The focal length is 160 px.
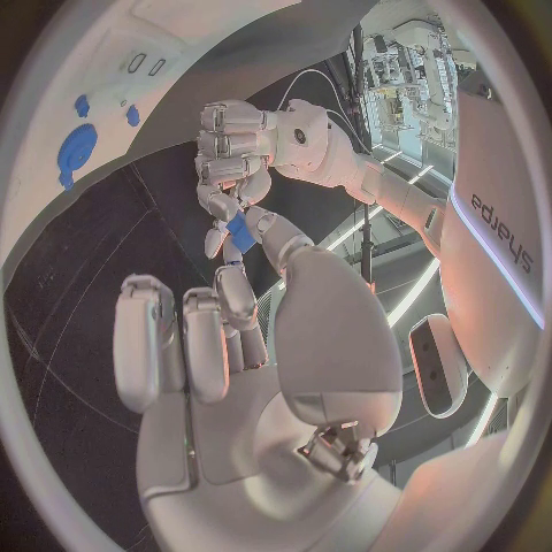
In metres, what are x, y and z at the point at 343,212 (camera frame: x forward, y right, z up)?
(1.252, 0.648, 0.457)

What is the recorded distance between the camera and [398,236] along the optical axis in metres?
2.41

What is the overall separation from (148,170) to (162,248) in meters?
0.36

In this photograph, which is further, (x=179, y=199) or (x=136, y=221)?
(x=179, y=199)

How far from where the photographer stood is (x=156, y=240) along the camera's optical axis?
0.69 metres

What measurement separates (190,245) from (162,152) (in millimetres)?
468

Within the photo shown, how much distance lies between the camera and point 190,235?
852 millimetres

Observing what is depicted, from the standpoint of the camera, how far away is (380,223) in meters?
2.51

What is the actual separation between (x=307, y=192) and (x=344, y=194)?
1.238 feet

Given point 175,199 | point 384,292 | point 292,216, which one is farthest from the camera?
point 384,292

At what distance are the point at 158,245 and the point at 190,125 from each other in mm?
549

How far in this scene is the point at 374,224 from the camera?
8.289 ft

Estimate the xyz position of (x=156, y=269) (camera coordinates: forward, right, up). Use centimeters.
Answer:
(68.3, -59.2, 2.7)

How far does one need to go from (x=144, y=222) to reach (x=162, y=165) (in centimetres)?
26.6

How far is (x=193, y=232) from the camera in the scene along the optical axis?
2.815 ft

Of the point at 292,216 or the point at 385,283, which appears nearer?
the point at 292,216

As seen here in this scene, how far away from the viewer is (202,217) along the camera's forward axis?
85.2 cm

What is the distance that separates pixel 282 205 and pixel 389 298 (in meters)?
2.16

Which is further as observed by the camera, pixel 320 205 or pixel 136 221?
pixel 320 205

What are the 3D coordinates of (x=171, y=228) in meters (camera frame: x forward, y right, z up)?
(0.785, -0.576, 0.224)

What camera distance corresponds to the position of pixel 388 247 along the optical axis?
243.4 cm

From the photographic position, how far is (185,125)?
12.86 inches

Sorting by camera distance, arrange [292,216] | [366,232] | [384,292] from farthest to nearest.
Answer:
1. [384,292]
2. [292,216]
3. [366,232]
